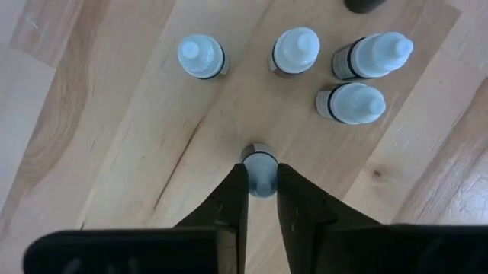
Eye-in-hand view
Suppose the small bottle @ <377, 54> is pushed on its right side, camera view. Does it slide toward the white cap @ <297, 46>?
yes
Told to pick the object farther left in the photo, which should the robot choose: the small bottle @ <377, 54> or the white cap @ <297, 46>?
the white cap
